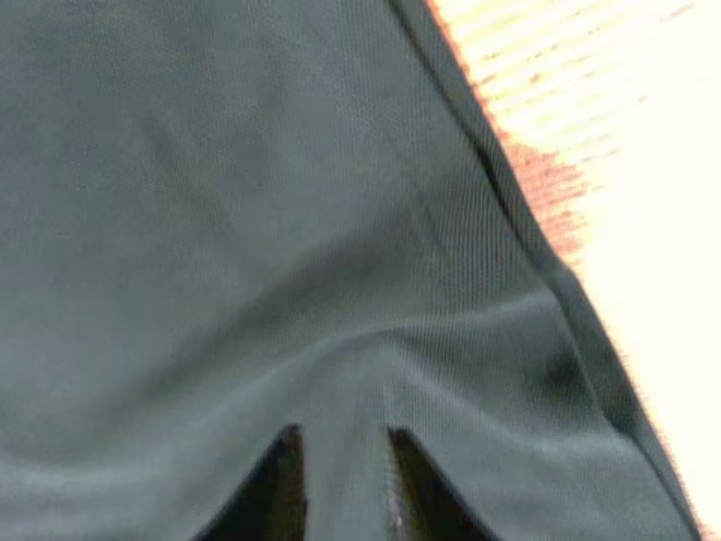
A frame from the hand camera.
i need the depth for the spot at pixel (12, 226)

About 128 millimetres from the camera.

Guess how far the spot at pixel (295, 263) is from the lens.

I'd say 121 millimetres.

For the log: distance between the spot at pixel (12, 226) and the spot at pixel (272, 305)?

I'd say 73 millimetres.

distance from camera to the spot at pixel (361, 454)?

Its depth is about 146 millimetres.

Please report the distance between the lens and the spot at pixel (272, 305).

Estimated at 127 millimetres.

